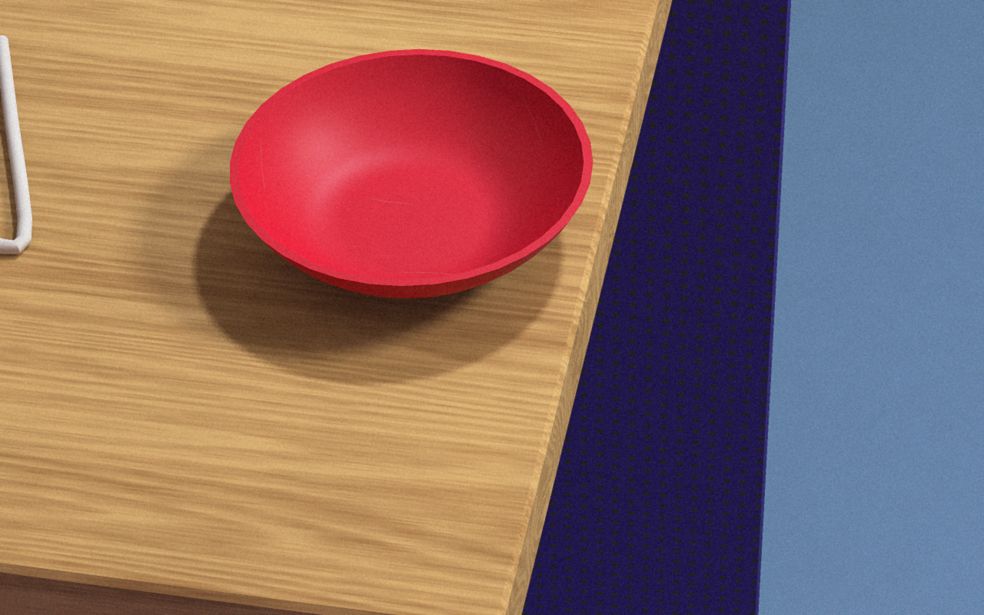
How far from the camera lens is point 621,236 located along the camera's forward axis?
68.49 inches

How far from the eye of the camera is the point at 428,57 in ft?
3.443

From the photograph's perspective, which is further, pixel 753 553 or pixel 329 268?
pixel 753 553

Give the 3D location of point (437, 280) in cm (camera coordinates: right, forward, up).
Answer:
(-1.7, 96.7, 0.8)

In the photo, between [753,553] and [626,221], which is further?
[753,553]

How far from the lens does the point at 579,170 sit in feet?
3.308

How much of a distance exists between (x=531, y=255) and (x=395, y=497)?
9.4 centimetres

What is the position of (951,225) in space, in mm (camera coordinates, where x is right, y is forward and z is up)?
(333, 2267, 59)

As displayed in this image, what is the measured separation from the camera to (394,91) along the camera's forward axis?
1.052 metres

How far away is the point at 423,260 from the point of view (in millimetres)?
1011

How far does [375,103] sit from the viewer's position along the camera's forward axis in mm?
1051

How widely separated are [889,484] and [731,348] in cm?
33.8

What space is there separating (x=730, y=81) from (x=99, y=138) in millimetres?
643

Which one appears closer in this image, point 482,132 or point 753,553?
point 482,132

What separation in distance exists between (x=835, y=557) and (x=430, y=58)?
3.424ft

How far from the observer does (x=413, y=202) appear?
3.385 feet

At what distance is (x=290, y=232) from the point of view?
1013 mm
